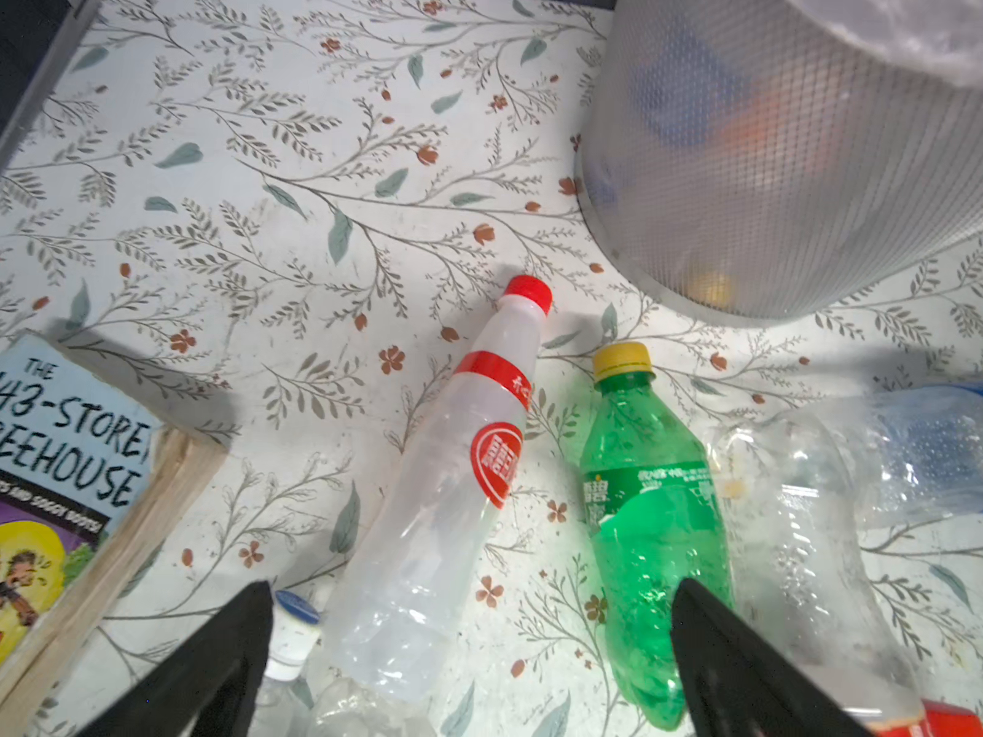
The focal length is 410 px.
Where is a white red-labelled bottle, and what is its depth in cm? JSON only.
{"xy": [393, 610], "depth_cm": 16.8}
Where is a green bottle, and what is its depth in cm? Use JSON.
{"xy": [655, 523], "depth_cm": 18.4}
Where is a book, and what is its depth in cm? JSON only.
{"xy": [49, 482], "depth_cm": 20.2}
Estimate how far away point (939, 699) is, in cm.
21.8
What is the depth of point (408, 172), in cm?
30.0
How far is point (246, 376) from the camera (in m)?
0.250
